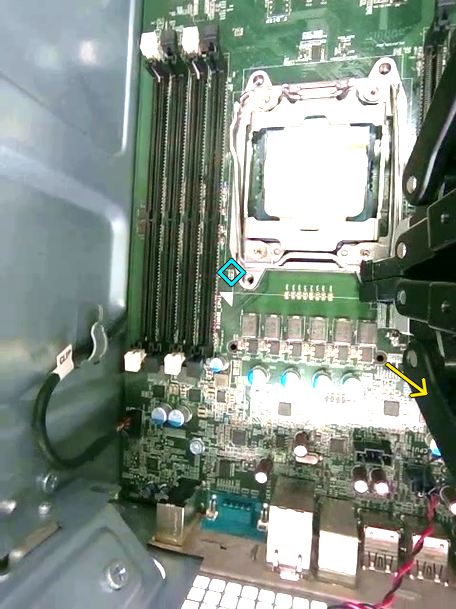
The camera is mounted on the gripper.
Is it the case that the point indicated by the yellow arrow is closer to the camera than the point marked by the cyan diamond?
Yes

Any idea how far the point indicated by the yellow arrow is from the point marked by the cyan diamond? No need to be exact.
Roughly 0.10 metres

